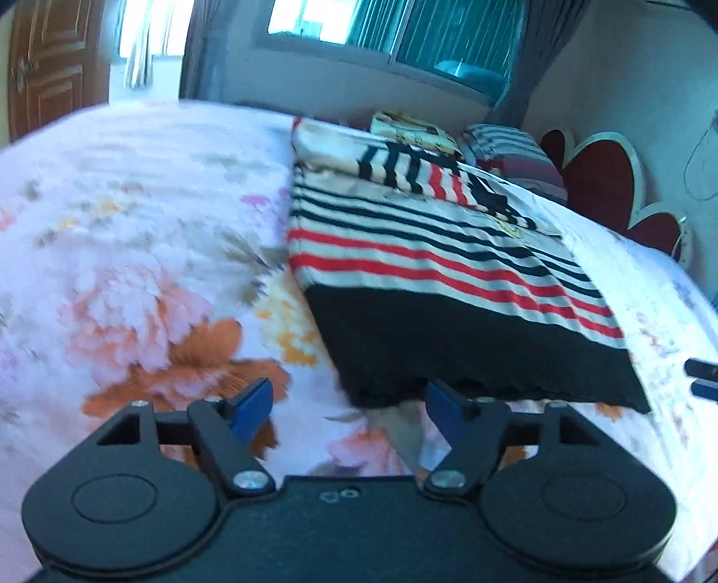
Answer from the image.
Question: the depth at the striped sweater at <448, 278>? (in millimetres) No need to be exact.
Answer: 307 millimeters

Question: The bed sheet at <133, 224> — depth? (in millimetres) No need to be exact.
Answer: 244 millimeters

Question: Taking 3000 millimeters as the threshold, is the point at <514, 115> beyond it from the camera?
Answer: no

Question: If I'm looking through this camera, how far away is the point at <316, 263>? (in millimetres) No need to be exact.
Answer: 264 millimeters

